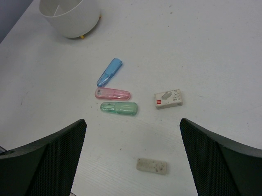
Question: How should I move, left or right, to get my gripper in line with the boxed eraser seen at (168, 99)?
Answer: Right.

Question: What is the depth gap between the gripper fingertips and the speckled eraser seen at (151, 165), along the approach direction only? Give it in millimetres. A rough figure will do.
Answer: 13 millimeters.

Question: Say the depth of the boxed eraser seen at (168, 99). Give it in millimetres. A rough figure will do.
Answer: 325 millimeters.

Question: Exercise: find the lateral displacement from the fingertips to the speckled eraser seen at (151, 165). Give it in millimetres. A rough figure will do.
Answer: 33 millimeters to the right.

